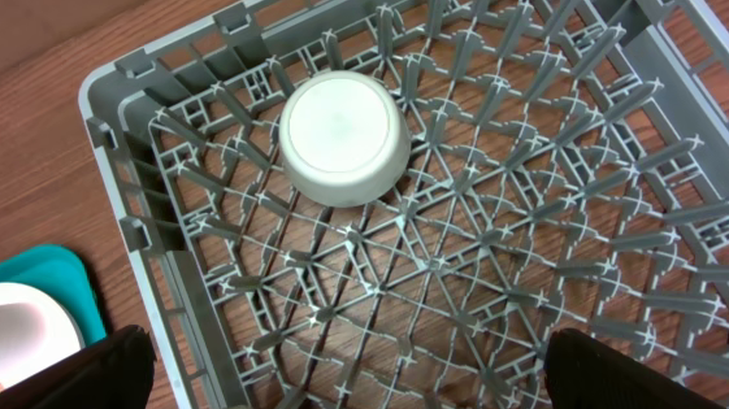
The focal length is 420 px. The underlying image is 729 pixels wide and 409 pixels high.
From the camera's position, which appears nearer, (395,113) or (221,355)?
(395,113)

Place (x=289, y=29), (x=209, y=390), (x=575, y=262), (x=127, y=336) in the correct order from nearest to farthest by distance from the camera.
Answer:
(x=127, y=336)
(x=209, y=390)
(x=575, y=262)
(x=289, y=29)

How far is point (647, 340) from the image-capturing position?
343mm

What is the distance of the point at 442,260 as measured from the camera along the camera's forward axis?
39.0cm

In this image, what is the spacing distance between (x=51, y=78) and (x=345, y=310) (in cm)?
43.1

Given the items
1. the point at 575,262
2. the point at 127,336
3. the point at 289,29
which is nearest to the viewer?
the point at 127,336

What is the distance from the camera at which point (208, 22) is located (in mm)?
352

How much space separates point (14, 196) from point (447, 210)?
0.467 metres

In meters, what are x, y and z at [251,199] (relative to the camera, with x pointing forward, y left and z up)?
(0.414, 0.112, 0.005)

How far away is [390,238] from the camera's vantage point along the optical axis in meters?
0.402

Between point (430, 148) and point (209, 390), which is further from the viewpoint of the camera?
point (430, 148)

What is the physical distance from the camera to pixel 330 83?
34.0 cm

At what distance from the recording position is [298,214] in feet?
1.343

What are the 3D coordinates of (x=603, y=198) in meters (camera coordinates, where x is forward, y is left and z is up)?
(0.385, -0.214, 0.006)

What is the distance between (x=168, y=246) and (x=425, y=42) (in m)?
0.322

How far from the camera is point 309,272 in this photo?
39.7 cm

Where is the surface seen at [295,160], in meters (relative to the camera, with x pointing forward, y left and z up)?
(0.331, 0.055, 0.035)

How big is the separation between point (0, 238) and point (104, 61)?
0.225 meters

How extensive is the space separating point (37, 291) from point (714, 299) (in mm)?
600

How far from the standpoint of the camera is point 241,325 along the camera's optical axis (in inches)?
15.74

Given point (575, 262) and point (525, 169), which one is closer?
point (575, 262)

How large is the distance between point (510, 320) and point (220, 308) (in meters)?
0.267

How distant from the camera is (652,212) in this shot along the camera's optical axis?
378 mm
